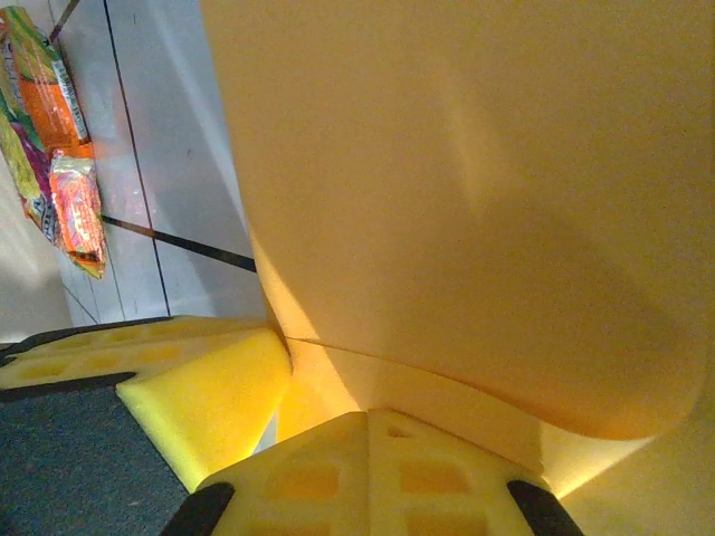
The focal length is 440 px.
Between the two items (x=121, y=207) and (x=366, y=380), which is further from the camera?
(x=121, y=207)

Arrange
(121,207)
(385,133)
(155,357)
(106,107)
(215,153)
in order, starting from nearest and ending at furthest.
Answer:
(385,133) → (155,357) → (215,153) → (106,107) → (121,207)

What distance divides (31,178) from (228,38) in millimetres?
202

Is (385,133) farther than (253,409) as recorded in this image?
No

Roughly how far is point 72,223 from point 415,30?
0.229 metres

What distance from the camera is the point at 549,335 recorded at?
6.3cm

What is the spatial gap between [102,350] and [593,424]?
0.104 m

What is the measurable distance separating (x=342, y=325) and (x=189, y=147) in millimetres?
80

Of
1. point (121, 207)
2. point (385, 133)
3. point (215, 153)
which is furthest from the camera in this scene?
point (121, 207)

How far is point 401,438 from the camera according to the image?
0.078m

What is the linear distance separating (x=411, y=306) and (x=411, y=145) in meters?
0.028

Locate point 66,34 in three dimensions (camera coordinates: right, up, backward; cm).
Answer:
(-14.4, 11.9, -21.7)

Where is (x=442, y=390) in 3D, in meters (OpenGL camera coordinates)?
(0.015, -0.021, -0.079)

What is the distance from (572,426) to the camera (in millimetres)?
63

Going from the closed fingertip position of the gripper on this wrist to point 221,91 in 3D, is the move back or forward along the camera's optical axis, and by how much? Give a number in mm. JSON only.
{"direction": "forward", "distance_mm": 18}

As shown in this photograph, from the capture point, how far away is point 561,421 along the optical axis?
65mm

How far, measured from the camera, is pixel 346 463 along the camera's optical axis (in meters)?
0.069

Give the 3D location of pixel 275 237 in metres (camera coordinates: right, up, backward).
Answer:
(-0.020, 0.009, -0.108)

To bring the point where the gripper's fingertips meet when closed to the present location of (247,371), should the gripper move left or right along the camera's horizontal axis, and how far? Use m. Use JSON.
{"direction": "left", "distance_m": 0.028}

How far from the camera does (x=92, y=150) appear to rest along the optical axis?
0.746 ft

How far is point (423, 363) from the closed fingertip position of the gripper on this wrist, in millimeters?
23

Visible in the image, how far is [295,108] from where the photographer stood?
9.1 cm

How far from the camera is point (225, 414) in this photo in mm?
96

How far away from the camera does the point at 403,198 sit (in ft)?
0.247

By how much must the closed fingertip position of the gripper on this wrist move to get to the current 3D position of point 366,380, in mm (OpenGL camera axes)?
(0, 11, -1)

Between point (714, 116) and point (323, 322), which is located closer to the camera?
point (714, 116)
